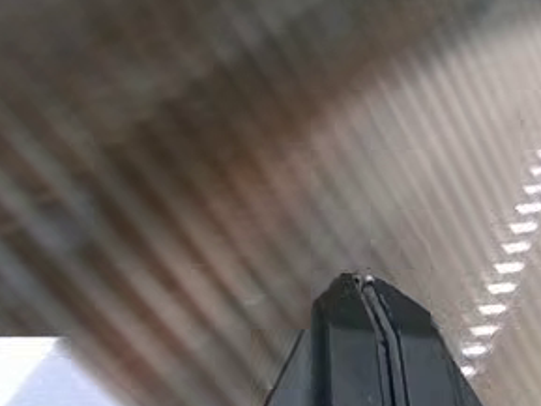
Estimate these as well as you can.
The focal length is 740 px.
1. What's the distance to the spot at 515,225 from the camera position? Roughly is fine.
Estimated at 212 mm.
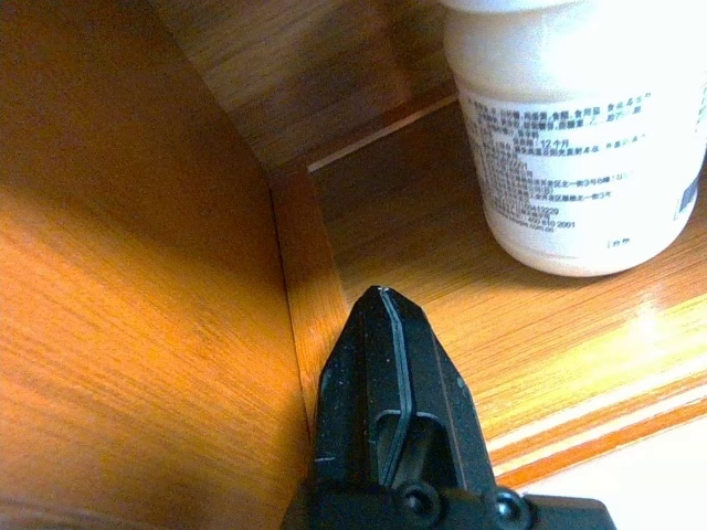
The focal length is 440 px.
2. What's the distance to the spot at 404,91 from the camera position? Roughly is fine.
Estimated at 218 mm.
